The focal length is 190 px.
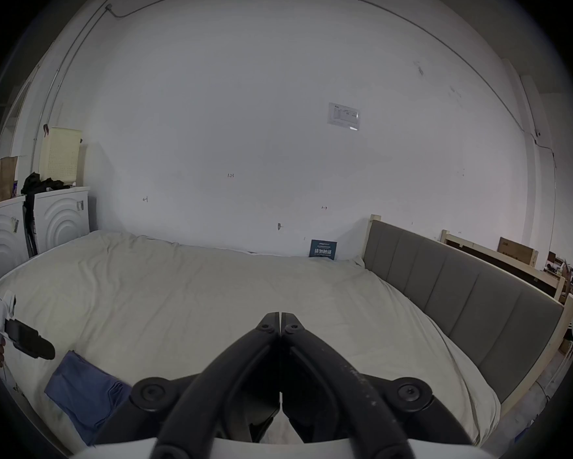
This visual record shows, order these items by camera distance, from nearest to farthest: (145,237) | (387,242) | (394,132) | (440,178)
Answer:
(387,242) → (145,237) → (394,132) → (440,178)

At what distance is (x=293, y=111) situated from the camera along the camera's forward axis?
3.391ft

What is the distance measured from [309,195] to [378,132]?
0.686m

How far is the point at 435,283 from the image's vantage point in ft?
1.674

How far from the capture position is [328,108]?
103.9 centimetres

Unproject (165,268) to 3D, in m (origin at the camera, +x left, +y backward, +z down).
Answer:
(0.550, -0.714, 0.175)

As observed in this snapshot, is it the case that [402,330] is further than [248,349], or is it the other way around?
[402,330]

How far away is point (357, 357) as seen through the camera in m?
0.395

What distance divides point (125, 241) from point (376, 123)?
1850 millimetres

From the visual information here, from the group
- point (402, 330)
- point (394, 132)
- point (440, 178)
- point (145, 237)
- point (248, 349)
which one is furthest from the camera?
point (440, 178)

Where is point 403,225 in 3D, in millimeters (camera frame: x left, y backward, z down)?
(-896, -1237, -36)

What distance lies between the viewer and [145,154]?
100.3 centimetres

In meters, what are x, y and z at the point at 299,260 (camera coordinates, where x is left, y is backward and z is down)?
(-0.076, -1.103, 0.186)

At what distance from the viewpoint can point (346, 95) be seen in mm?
1023

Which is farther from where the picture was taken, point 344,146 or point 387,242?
point 344,146

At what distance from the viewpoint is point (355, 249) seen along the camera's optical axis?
4.078ft

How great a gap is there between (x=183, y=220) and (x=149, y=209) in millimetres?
299

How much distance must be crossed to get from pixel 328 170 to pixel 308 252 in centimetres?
55.2

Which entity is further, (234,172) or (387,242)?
(234,172)

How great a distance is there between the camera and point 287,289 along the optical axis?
73.0 cm

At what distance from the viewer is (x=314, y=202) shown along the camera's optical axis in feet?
3.806

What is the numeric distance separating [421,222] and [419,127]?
0.769 m

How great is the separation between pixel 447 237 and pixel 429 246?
40.95 inches
